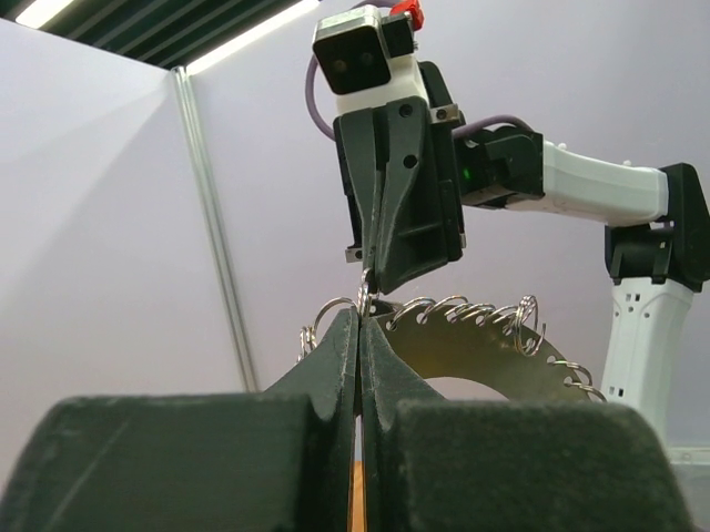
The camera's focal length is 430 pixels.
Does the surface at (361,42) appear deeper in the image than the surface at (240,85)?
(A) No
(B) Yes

(A)

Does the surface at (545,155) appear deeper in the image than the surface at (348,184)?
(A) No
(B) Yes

(B)

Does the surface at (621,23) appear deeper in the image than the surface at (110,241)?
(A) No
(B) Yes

(A)

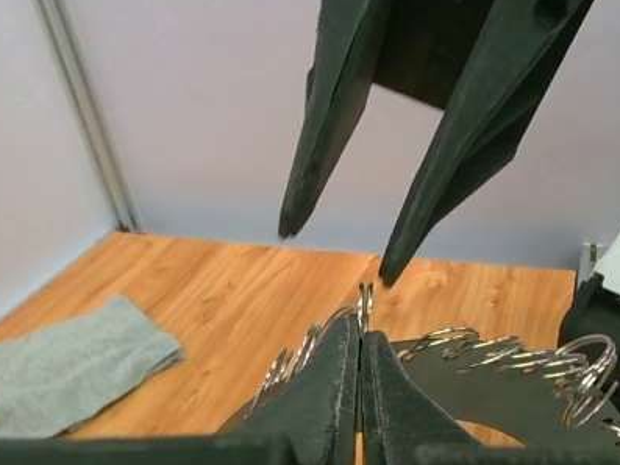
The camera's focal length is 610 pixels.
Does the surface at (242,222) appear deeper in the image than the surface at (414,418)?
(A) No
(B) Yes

(B)

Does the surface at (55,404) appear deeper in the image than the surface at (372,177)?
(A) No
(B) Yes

(A)

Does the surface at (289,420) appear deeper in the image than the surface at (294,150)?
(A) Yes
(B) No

(B)

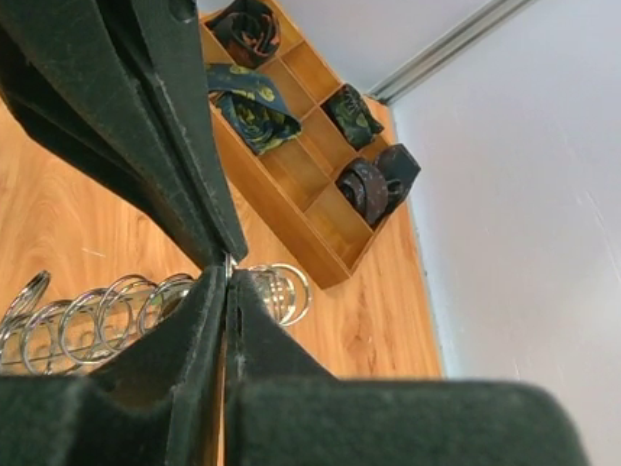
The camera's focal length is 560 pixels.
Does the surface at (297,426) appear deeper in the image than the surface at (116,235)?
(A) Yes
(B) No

(B)

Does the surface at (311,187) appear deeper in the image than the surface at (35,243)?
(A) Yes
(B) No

(A)

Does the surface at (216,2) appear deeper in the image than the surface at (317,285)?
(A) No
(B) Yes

(B)

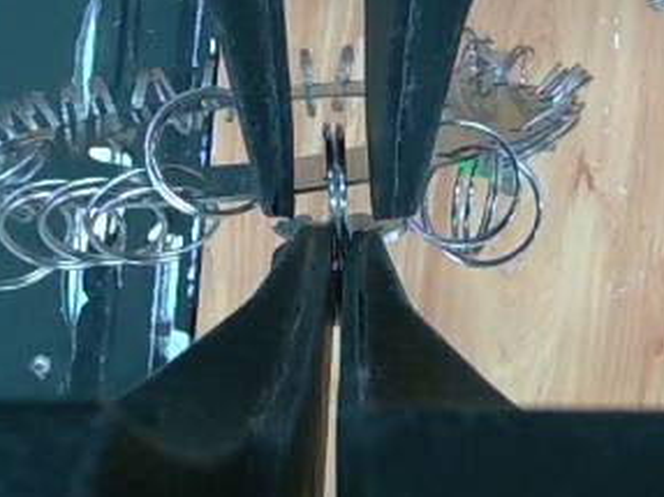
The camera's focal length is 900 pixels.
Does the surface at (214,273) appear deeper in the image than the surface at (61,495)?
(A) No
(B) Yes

(B)

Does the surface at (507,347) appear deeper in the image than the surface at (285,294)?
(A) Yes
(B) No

(A)

